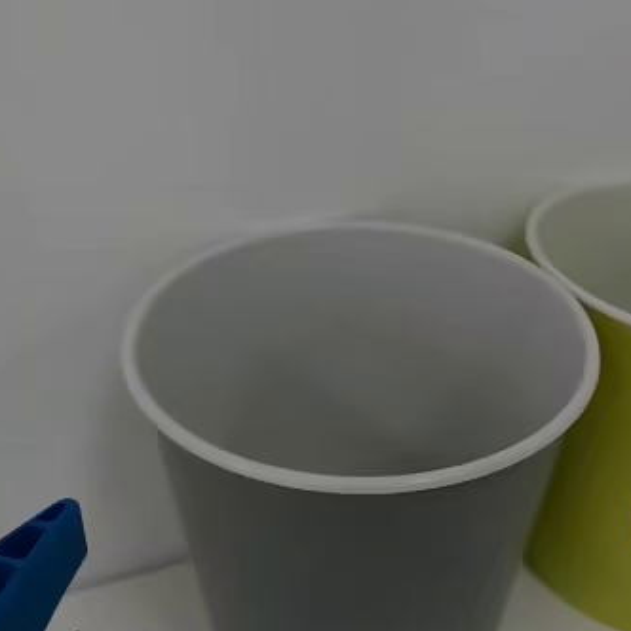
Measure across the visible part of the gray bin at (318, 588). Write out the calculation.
True span ≈ 17.4 cm
Edge pixels: (136, 399), (517, 548)
Apparent span = √((517 − 136)² + (548 − 399)²) = 409 px
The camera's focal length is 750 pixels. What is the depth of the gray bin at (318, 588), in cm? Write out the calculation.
Distance from the camera = focal length × true span ÷ apparent span = 750 × 17.4 ÷ 409 = 31.9 cm
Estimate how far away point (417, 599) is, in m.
0.31
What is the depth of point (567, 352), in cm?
34.2
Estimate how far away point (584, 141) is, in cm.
46.6
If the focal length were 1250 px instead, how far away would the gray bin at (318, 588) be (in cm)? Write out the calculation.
Distance from the camera = focal length × true span ÷ apparent span = 1250 × 17.4 ÷ 409 = 53.2 cm
